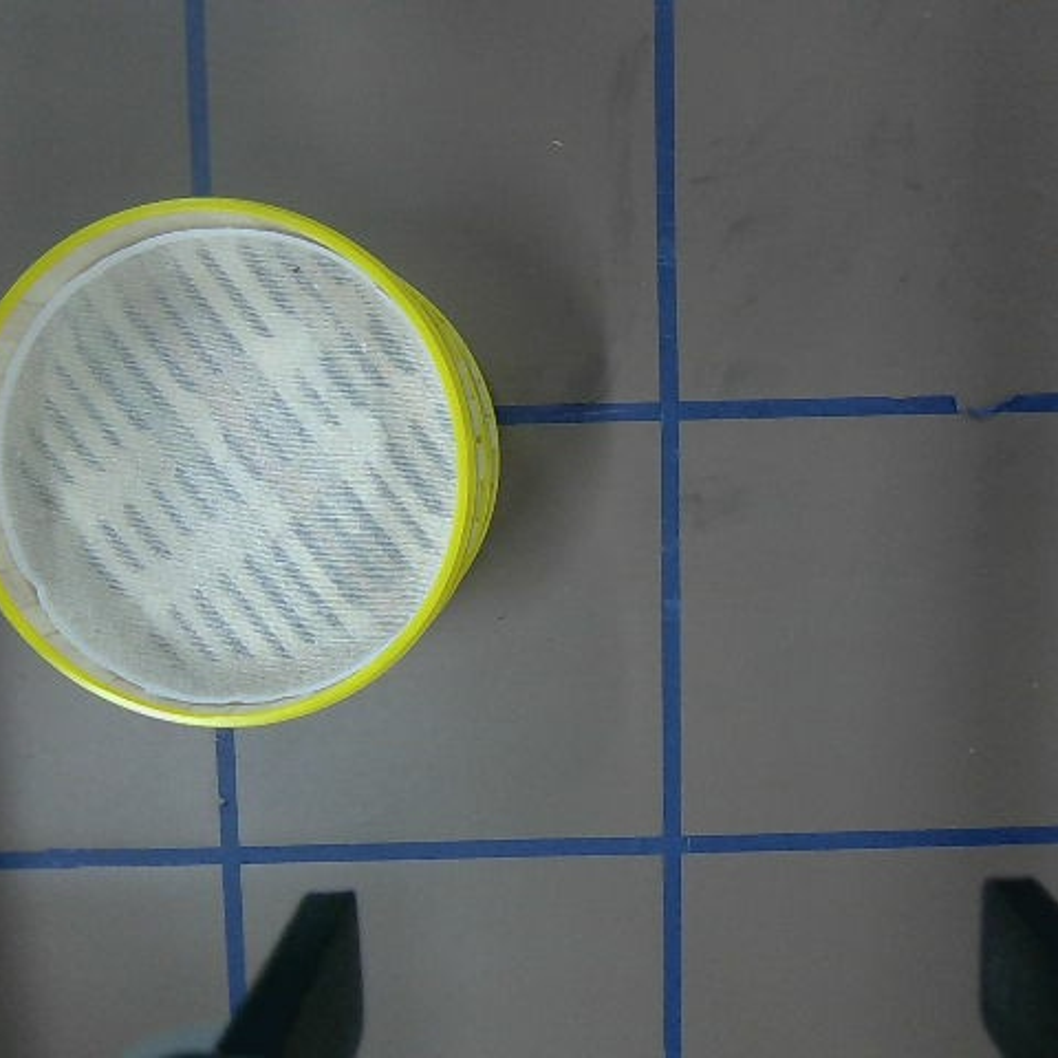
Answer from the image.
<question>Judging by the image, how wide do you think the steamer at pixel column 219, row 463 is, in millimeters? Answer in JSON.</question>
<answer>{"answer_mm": 224}</answer>
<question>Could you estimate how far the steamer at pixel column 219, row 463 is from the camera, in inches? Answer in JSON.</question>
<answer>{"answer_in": 18.3}</answer>
